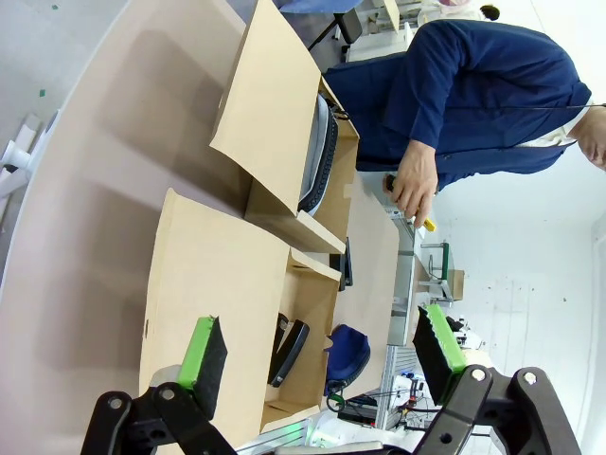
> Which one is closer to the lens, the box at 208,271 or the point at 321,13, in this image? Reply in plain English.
The box at 208,271, by the look of it.
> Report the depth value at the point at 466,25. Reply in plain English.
About 565 mm from the camera.
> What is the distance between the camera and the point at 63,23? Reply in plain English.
That's 874 mm.
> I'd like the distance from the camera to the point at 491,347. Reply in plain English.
2990 mm or so.
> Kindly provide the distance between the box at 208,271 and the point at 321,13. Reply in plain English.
roughly 2715 mm
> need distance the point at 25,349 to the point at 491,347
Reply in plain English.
I get 3672 mm.
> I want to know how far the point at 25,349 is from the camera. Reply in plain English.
It's roughly 212 mm from the lens.
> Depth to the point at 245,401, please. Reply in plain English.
That's 348 mm.
